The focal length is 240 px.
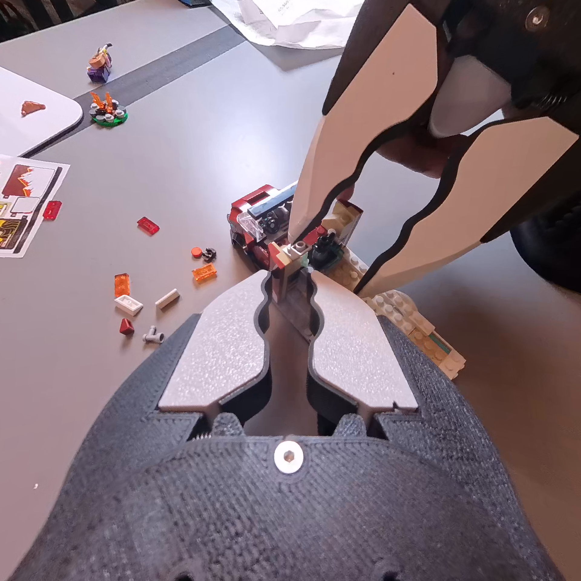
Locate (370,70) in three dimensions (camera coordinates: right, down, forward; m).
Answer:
(0.030, -0.082, 0.091)

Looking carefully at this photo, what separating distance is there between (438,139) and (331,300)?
0.349ft

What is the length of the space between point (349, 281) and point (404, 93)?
10.2cm

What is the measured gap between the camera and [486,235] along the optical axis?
0.315 ft

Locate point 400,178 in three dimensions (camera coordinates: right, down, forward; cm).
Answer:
(11.3, -11.4, 24.9)

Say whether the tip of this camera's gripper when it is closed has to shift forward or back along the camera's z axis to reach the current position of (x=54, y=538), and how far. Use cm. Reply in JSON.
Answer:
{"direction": "back", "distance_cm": 10.2}

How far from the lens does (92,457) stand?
5.3 cm

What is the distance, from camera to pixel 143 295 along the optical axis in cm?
17.3

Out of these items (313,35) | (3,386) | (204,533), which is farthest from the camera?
(313,35)

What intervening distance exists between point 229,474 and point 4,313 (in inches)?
8.21

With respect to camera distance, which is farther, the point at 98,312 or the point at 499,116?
the point at 499,116

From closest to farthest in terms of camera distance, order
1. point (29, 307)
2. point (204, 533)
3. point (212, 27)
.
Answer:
1. point (204, 533)
2. point (29, 307)
3. point (212, 27)

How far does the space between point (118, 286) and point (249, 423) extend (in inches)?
5.10

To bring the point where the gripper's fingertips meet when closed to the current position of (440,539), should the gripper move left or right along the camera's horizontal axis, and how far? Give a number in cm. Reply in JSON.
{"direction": "right", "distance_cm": 2.5}

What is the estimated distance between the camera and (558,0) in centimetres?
7.1

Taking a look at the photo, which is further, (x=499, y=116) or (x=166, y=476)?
(x=499, y=116)

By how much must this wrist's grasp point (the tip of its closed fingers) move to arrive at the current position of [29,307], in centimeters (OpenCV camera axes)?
(-17.4, 2.0, 1.8)

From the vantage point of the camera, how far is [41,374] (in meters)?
0.15

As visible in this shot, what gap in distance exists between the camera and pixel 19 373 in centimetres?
14.6

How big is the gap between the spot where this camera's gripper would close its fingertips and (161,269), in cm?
10.5

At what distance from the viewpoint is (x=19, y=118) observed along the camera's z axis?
23.2cm

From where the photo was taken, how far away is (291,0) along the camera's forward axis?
0.32 m

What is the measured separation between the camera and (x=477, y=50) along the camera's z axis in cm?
8.9

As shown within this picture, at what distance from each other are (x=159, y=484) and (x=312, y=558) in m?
0.03

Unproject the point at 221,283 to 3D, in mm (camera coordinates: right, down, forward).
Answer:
(-52, -6, 183)

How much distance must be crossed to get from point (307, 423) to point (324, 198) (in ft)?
0.42
